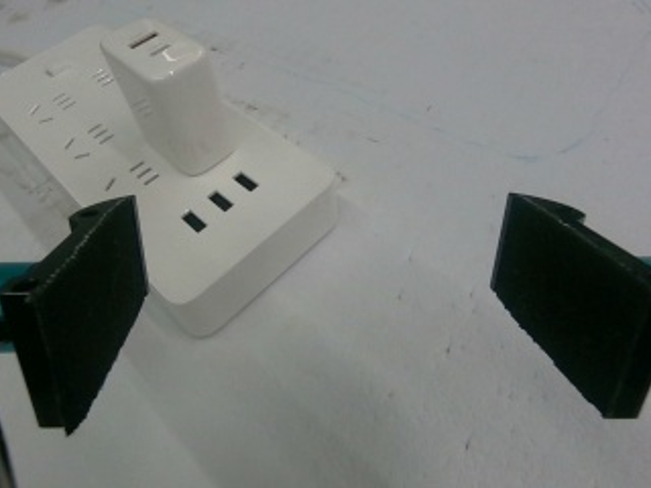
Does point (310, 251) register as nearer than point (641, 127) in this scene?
Yes

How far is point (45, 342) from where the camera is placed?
0.212 feet

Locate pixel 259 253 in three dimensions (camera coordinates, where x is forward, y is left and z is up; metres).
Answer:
(0.170, 0.026, -0.004)

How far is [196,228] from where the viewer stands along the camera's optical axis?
0.568ft

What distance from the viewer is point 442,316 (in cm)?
18.0

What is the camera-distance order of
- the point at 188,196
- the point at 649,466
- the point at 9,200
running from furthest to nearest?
the point at 9,200
the point at 188,196
the point at 649,466

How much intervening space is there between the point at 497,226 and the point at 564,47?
0.480ft

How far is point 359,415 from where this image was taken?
0.523 ft

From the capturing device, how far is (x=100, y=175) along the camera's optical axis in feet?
0.64

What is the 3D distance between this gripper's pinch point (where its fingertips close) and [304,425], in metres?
0.07

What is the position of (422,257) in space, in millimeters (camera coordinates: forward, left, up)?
(196, -41, -6)

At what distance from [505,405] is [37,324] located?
0.492ft

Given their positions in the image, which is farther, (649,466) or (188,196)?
(188,196)

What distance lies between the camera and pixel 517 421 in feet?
0.51

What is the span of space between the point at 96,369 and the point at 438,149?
197mm

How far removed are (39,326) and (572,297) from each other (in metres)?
0.09

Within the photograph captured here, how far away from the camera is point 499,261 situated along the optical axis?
107 millimetres

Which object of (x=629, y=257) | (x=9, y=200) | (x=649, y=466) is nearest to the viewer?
(x=629, y=257)

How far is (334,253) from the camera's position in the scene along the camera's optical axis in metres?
0.20

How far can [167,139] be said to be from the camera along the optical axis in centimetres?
17.9

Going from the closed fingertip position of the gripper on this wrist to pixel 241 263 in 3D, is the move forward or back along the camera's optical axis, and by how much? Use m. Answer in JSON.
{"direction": "forward", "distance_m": 0.051}

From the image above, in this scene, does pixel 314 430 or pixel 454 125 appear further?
pixel 454 125

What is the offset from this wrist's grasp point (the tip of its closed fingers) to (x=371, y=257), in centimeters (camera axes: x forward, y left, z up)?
(8.5, -2.1, 0.1)

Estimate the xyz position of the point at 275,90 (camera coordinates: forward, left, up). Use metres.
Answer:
(0.269, 0.031, 0.094)

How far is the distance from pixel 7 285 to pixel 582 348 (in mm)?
99

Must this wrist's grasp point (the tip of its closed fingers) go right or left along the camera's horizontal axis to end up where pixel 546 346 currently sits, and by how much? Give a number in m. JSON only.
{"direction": "right", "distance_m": 0.046}

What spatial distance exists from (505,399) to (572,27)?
0.798 feet
